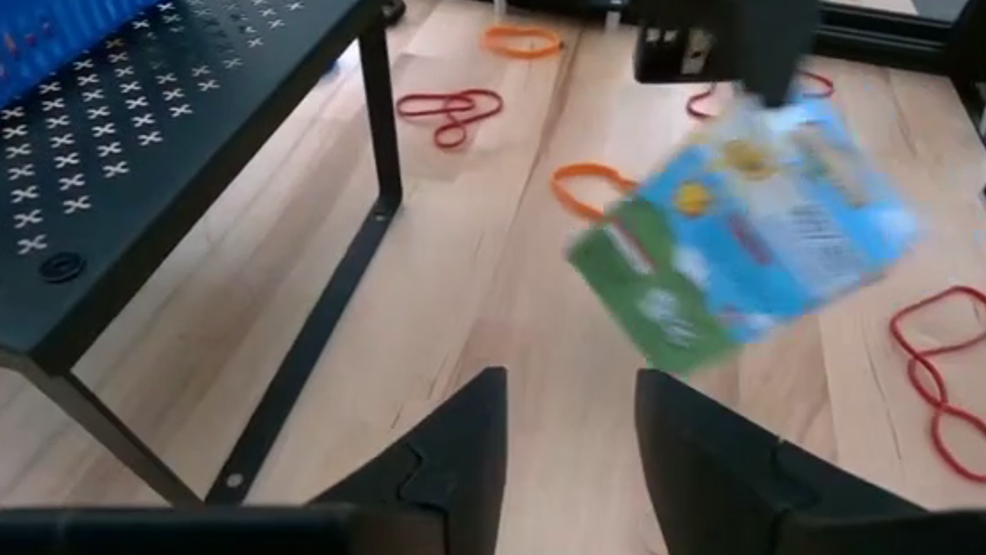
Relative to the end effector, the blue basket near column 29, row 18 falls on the left.
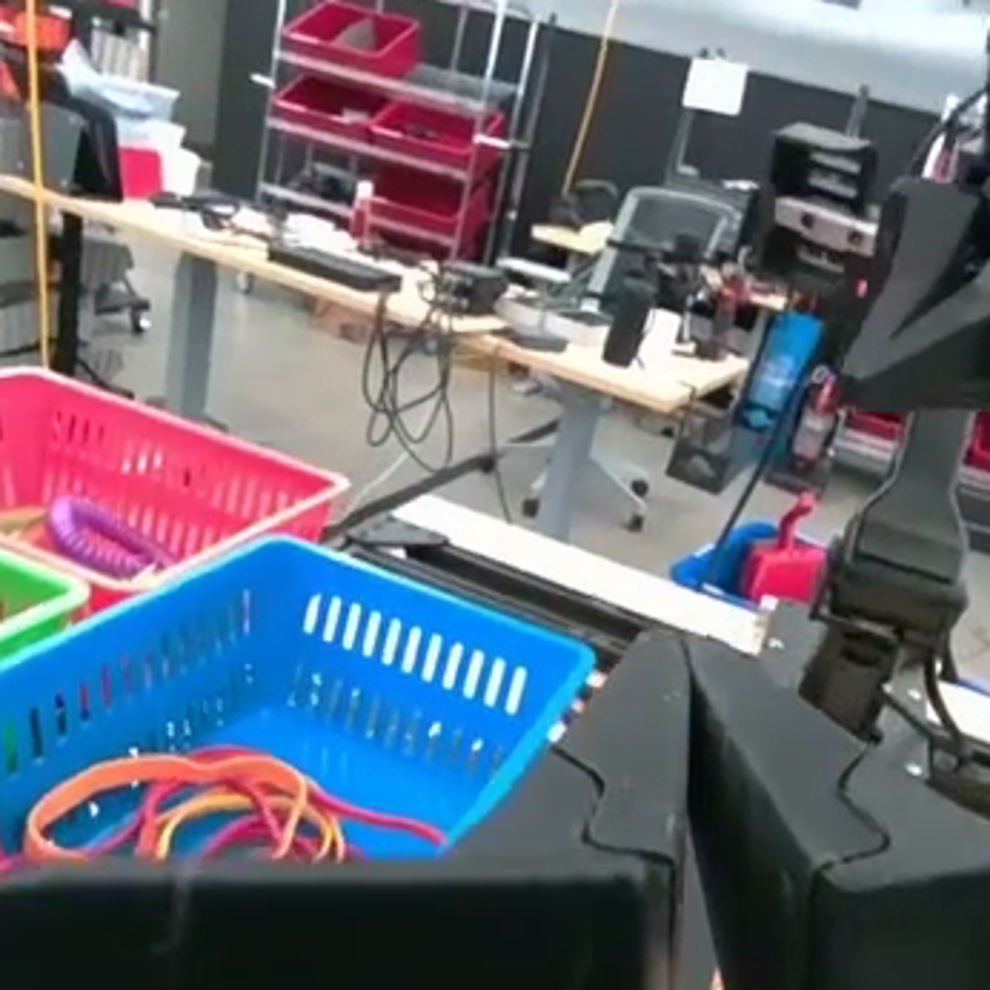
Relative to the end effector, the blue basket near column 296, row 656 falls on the left.
